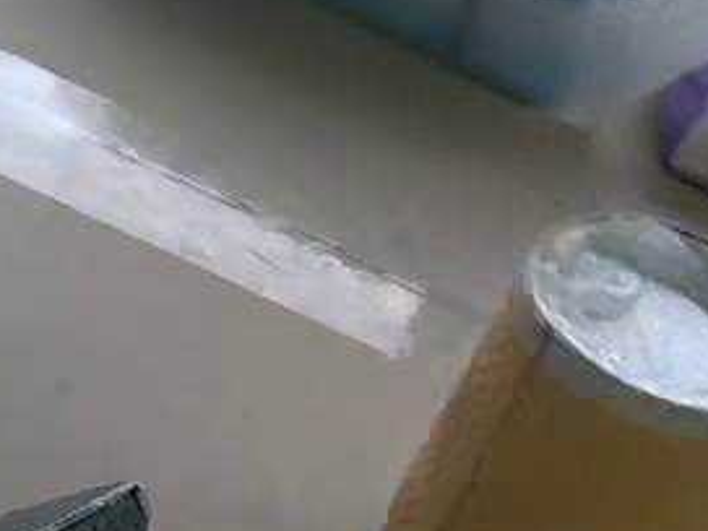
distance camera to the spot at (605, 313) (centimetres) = 15.9
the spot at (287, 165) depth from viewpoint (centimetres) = 33.5
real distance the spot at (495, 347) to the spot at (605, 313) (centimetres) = 1.9
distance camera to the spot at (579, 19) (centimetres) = 36.8
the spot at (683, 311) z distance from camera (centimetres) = 16.4
